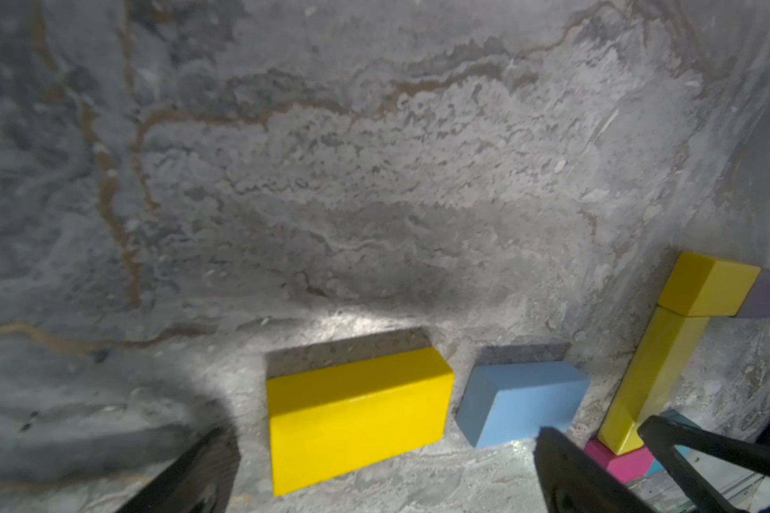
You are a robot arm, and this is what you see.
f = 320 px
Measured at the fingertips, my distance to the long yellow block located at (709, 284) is 0.184 m.
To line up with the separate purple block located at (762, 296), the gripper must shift right.
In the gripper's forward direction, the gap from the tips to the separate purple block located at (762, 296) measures 0.106 m.
